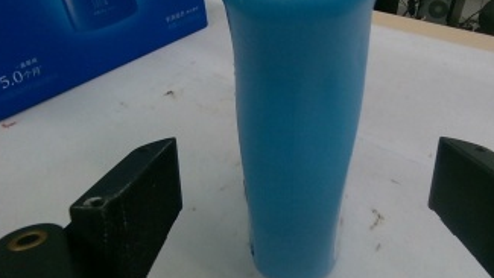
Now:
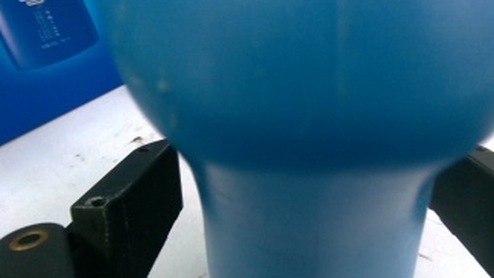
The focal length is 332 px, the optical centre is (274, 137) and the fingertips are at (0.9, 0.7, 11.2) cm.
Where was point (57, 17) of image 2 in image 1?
out of view
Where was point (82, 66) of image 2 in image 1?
[125, 31]
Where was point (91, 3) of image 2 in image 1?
out of view
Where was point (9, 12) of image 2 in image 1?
out of view
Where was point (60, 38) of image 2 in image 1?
[108, 6]
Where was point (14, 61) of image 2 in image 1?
[73, 25]
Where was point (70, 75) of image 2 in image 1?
[115, 38]
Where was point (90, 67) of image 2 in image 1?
[131, 32]
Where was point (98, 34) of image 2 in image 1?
[137, 4]
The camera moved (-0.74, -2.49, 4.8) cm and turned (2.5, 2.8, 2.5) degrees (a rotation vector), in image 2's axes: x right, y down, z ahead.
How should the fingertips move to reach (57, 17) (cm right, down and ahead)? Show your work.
In image 1: out of view, so can't triangulate
Depth ≈ 25.4 cm
Right of the camera ≈ -16.9 cm
Down from the camera ≈ -9.3 cm
Offset = (right, down, depth) − fingertips = (-16.9, -9.3, 25.4) − (0.9, 0.7, 11.2) = (-17.8, -10.0, 14.2) cm
If I closed now, would that point be between the fingertips? no
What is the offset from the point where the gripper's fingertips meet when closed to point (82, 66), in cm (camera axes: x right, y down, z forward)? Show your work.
In image 1: (125, 31)
Lens distortion: small
With the camera's turn undone = (125, 31) rotated by (-2.5, -2.8, -2.5) degrees = (103, 51)
Parallax in x = 103 − 82 = 21 px
Pixels from centre = 103 − 274 = -171 px
Depth = (focal length × move right − pixels from centre × move ahead) / parallax = (332 × (-0.74) − (-171) × 4.8) / 21 = (-245.68 − (-820.8)) / 21 = 575.12 / 21 = 27.4 cm
Right of the camera ≈ -16.0 cm
Down from the camera ≈ -6.0 cm
Offset = (right, down, depth) − fingertips = (-16.0, -6.0, 27.4) − (0.9, 0.7, 11.2) = (-16.9, -6.7, 16.2) cm
If I closed now, would that point be between the fingertips? no
